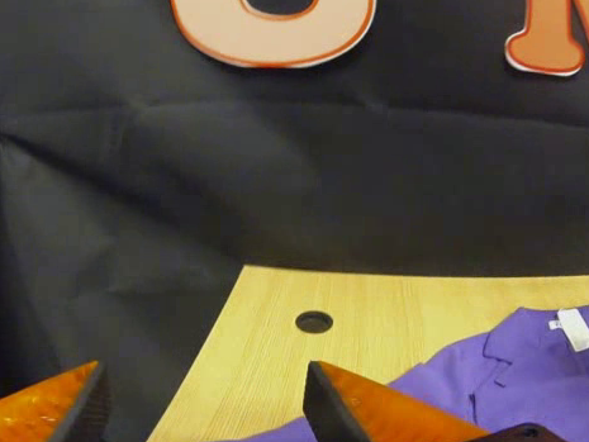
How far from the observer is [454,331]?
586 millimetres

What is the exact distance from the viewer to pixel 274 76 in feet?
1.742

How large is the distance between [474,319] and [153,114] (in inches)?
25.14

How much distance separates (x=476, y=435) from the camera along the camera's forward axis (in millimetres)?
93

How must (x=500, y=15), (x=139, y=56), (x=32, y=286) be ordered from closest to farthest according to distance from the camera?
(x=500, y=15)
(x=139, y=56)
(x=32, y=286)

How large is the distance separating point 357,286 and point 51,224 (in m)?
0.581

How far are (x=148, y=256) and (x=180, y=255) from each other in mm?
63

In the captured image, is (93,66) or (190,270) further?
(190,270)

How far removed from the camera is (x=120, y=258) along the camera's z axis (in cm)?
73.0

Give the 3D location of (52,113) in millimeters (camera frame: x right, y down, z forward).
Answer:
(-420, -216, 597)

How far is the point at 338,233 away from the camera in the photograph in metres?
0.677

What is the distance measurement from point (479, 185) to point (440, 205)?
0.074m

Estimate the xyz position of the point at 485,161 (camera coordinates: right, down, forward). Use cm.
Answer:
(29.1, -9.3, 55.5)

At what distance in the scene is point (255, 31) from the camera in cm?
49.7

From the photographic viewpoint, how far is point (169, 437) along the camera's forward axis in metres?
0.359

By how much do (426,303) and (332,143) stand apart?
0.336 metres

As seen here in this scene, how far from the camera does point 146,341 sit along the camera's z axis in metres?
0.737

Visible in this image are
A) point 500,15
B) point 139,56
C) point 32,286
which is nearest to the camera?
point 500,15

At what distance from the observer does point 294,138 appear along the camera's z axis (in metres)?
0.584

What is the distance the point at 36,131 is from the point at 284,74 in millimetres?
461

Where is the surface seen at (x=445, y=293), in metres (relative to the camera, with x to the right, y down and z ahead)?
(0.268, 0.143, 0.668)

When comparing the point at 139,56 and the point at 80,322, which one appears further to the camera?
the point at 80,322

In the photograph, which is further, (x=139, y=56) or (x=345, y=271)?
(x=345, y=271)
